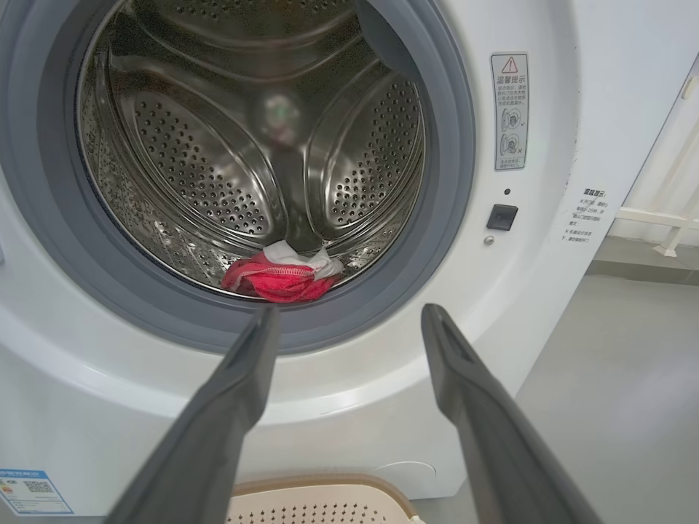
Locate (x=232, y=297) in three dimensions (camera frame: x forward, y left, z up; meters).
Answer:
(0.377, 0.122, -0.037)

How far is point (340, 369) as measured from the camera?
0.362m

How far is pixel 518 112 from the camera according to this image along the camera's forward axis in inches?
9.63

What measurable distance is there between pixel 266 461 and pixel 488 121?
1.328 feet

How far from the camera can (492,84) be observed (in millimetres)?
234

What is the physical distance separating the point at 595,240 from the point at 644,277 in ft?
4.398

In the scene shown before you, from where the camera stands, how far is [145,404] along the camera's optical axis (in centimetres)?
33.8

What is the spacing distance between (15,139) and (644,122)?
426 mm

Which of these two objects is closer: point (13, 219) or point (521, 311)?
point (13, 219)

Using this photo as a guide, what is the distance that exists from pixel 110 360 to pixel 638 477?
0.820 meters

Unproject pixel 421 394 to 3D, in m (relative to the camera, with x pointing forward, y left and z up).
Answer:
(0.369, -0.075, -0.138)

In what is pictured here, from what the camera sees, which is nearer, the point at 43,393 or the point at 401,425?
the point at 43,393

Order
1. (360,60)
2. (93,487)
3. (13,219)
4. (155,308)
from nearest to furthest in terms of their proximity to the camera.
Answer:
(13,219) → (155,308) → (93,487) → (360,60)

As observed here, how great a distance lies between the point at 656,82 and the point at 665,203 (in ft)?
5.131

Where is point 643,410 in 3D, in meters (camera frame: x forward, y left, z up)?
(0.720, -0.627, -0.318)

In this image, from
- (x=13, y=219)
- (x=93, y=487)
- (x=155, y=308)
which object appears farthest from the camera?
(x=93, y=487)

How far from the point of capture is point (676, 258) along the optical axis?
4.393 ft

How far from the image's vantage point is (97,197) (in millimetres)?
306

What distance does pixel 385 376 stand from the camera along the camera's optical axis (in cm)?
36.7

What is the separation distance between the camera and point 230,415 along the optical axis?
7.6 centimetres

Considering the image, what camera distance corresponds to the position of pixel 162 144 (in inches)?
21.86

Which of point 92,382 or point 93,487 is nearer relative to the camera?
point 92,382

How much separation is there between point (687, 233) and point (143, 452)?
1969 millimetres
